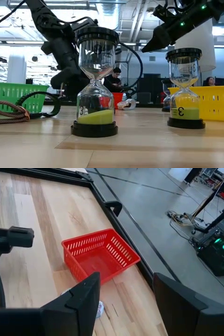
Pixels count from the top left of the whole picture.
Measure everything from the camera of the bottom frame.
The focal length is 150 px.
[request] quick q: the spot at pixel (120, 194) farther from cam than the red basket seen at (98, 254)? Yes or no?
[reply] yes
[request] which is deeper the spot at pixel (113, 177) or the spot at pixel (164, 185)
[reply] the spot at pixel (164, 185)
[request] Please determine how far apart the red basket seen at (98, 254) and the spot at pixel (120, 194) are. [m]
[reply] 2.82 metres
[request] depth of the spot at pixel (200, 270)
[m]
[reply] 2.32 metres
[request] Find how much deeper the spot at pixel (132, 200) is than the spot at pixel (17, 237) in this image. [m]
[reply] 2.82 metres
